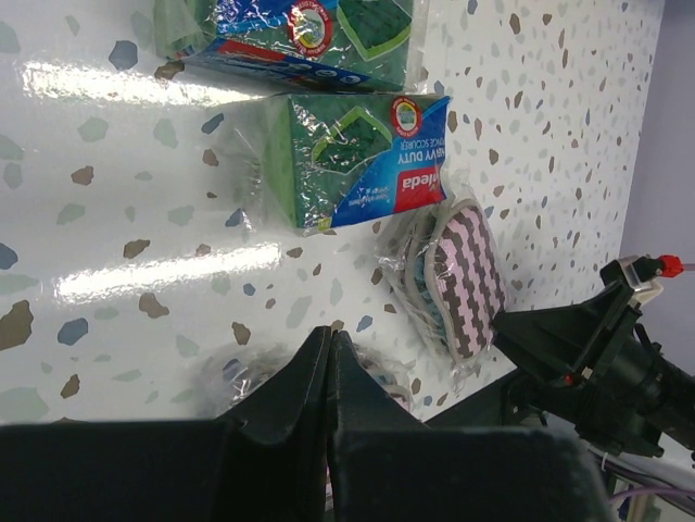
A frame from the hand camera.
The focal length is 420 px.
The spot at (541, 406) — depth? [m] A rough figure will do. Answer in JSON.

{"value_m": 0.58}

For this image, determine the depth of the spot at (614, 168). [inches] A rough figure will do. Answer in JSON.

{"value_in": 25}

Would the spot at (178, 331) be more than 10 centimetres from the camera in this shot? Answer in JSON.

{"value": true}

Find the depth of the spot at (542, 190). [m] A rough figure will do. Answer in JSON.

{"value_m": 0.51}

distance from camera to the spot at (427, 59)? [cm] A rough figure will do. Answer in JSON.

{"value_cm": 34}

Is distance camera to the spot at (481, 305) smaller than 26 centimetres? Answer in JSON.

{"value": false}

